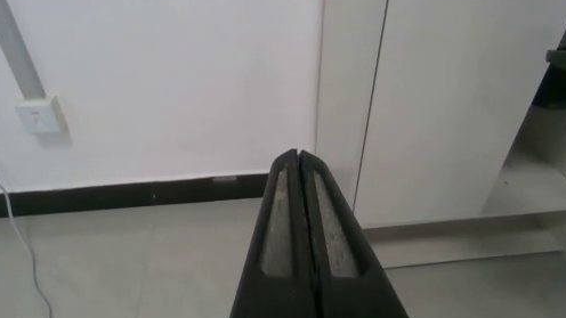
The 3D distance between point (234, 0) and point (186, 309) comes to 65 centimeters.
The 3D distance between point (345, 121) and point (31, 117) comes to 67 centimeters.
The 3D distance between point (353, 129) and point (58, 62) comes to 62 centimeters.
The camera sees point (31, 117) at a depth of 78 centimeters.
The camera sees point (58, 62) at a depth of 76 centimeters.
